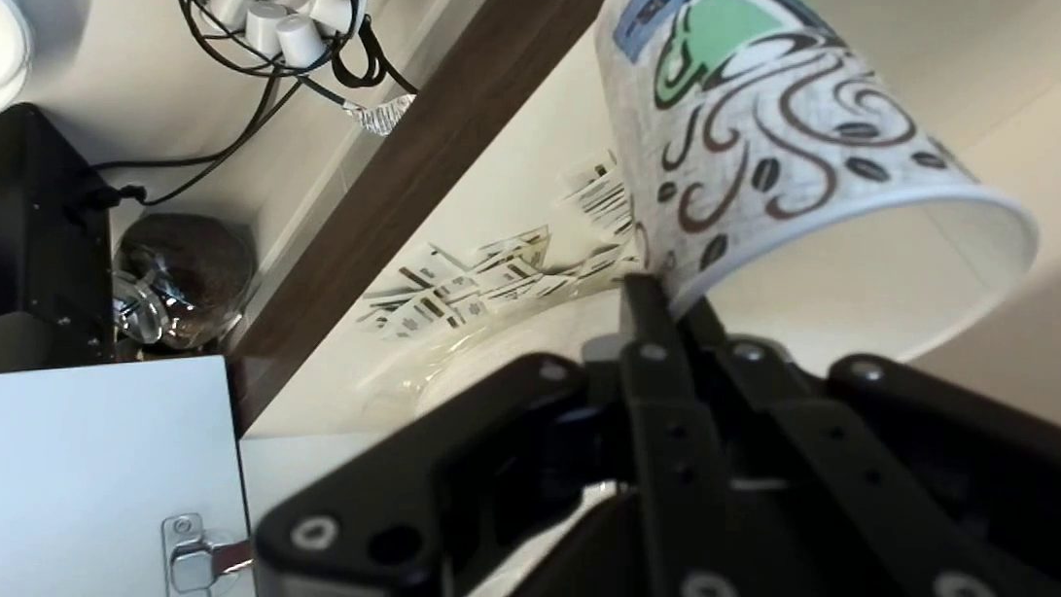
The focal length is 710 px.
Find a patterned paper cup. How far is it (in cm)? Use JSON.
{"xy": [776, 153], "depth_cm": 14.2}
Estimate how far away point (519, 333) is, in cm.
39.8
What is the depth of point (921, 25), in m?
0.31
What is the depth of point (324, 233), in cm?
38.1
